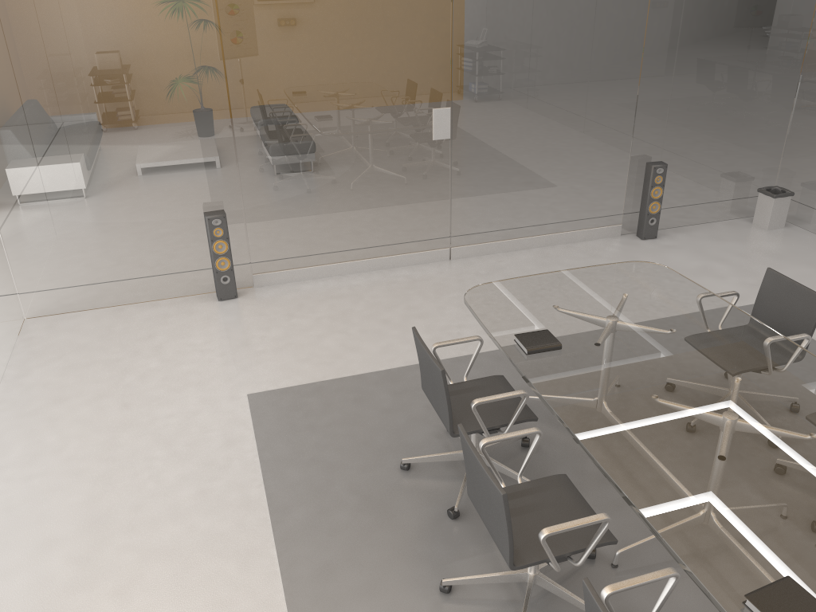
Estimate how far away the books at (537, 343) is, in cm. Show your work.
Edges: (517, 345), (557, 338)
Physical span ≈ 19.7 cm
Apparent span = √((557 - 517)² + (345 - 338)²) = 41 px
Focal length ≈ 710 px
Depth = focal length × physical span / apparent span = 710 × 19.7 / 41 = 341.1 cm
